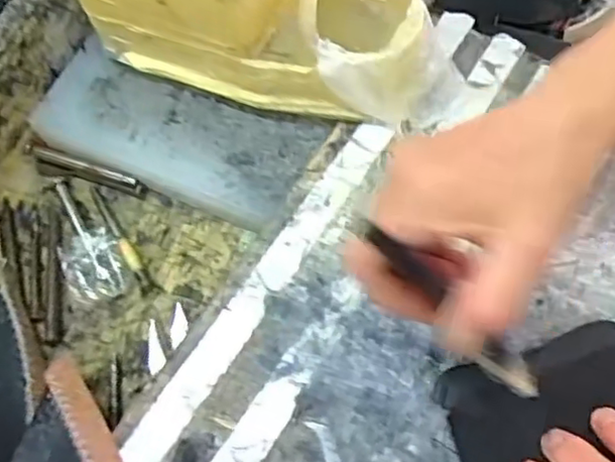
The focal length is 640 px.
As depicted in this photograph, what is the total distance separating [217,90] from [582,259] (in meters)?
0.232

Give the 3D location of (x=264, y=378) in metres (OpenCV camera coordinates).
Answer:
(-0.022, 0.075, 0.323)

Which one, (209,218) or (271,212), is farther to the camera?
(209,218)

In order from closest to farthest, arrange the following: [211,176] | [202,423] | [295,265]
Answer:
[202,423]
[295,265]
[211,176]

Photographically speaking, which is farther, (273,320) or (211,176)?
(211,176)

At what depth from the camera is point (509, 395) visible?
29.5cm

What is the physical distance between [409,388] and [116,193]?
0.229 m

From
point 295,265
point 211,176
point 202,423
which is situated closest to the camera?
point 202,423

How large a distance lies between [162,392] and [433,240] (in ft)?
0.555

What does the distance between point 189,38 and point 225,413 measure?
208mm

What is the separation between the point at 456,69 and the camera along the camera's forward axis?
39.0 cm

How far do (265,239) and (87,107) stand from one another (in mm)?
156

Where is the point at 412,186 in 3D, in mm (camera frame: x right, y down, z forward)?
(39, -17, 238)

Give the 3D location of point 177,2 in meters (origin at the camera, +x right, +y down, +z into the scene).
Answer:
(-0.069, -0.121, 0.338)

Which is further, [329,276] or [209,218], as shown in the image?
[209,218]

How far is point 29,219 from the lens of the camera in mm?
408

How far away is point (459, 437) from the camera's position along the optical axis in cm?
28.7

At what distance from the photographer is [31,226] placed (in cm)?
40.8

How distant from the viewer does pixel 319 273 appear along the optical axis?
1.128 ft

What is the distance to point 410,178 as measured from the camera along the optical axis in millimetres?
240

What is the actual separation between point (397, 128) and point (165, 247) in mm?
161

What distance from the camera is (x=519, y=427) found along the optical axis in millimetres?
289

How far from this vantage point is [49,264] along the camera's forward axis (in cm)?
39.5
